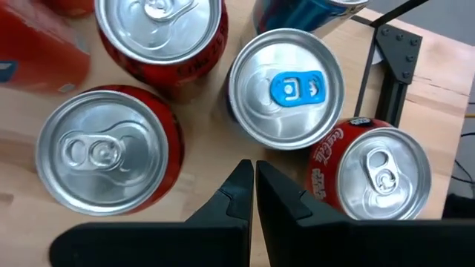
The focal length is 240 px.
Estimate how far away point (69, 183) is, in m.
0.103
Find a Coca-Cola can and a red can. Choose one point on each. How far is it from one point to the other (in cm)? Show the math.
Coca-Cola can: at (368, 177), depth ≈ 12.2 cm
Red can: at (165, 39), depth ≈ 10.6 cm
Difference across the image ≈ 11.7 cm
Depth difference = 12.2 − 10.6 = 1.6 cm
Straight-line distance = √(difference across the image² + depth difference²) = √(11.7² + 1.6²) = 11.8 cm
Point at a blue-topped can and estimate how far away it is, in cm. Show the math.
Pixel: (283, 93)
Edge pixels: (254, 139), (318, 39)
Size in the image = √((318 − 254)² + (139 − 39)²) = 119 px
True size ≈ 5.3 cm
Distance = focal length × true size / size in the image = 240 × 5.3 / 119 = 10.7 cm
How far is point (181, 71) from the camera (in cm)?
11.5
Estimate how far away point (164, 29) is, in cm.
10.6
